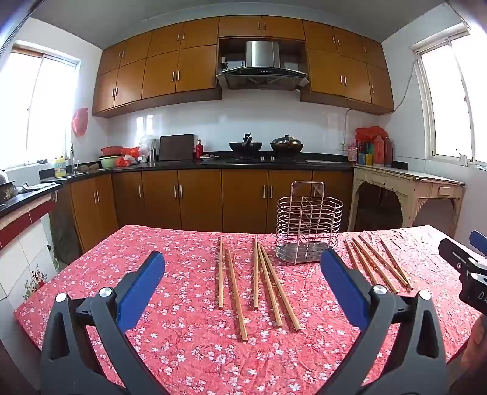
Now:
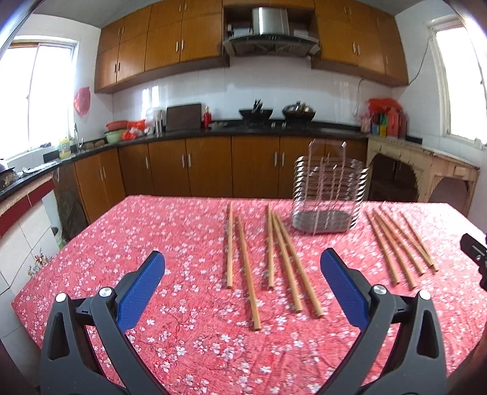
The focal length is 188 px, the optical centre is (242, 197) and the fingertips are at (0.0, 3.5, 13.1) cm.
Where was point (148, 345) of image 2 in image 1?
[153, 353]
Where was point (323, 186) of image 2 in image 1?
[304, 221]
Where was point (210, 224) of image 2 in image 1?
[203, 255]
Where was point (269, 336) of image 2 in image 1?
[254, 346]
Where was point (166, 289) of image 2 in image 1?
[166, 309]
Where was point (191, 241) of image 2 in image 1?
[187, 269]
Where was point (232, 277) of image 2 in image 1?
[223, 299]
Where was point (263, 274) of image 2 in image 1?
[249, 297]
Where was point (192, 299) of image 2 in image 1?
[189, 317]
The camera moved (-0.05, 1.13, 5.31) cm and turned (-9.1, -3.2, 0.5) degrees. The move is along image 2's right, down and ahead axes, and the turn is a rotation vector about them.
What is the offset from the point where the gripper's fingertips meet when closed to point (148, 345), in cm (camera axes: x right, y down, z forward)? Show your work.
Match in image 1: (153, 353)
Lens distortion: too large to triangulate
Depth by eye ≈ 13.7 cm
Right of the camera ≈ -10.2 cm
Down from the camera ≈ 16.2 cm
From the fingertips = (right, down, depth) − fingertips = (-10.2, 16.2, 13.7) − (0.0, 3.5, 13.1) = (-10.2, 12.7, 0.6) cm
Would closing now pinch that exact spot? no
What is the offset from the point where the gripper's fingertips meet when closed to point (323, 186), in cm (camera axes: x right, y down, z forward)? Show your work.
Match in image 1: (304, 221)
Lens distortion: small
Corrected for the turn = (304, 221) rotated by (9.1, 3.2, -0.5) degrees = (315, 191)
Parallax in x = 315 − 323 = -8 px, too small to triangulate
Depth by eye ≈ 32.8 cm
Right of the camera ≈ 15.1 cm
Down from the camera ≈ -2.1 cm
From the fingertips = (right, down, depth) − fingertips = (15.1, -2.1, 32.8) − (0.0, 3.5, 13.1) = (15.1, -5.6, 19.7) cm
Would closing now pinch that exact spot? no
